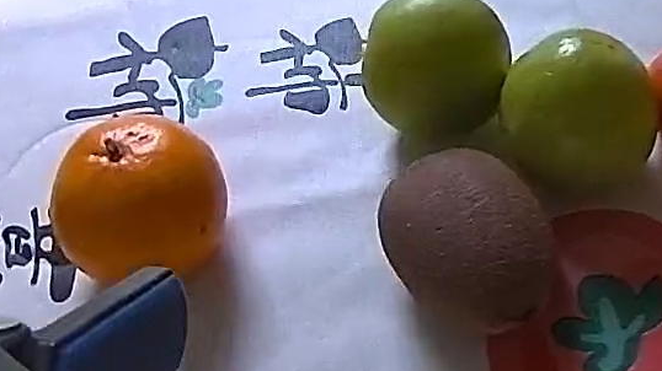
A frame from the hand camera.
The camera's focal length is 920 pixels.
Because of the red tomato seen at (619, 355), which side of the frame is the risky lane, left or right?
Answer:
Right.
Say the kiwi seen at (463, 227) is blown rightward. Does it drift toward the middle or the edge of the image?
Answer:
The edge.
Leave the leftmost of the two items and take the other. Which one gets taken, the kiwi seen at (463, 227) or the red tomato seen at (619, 355)?
Answer:
The red tomato.
After spinning the image half a turn, is the green fruit seen at (578, 111) on the left-hand side?
Answer:
Yes.
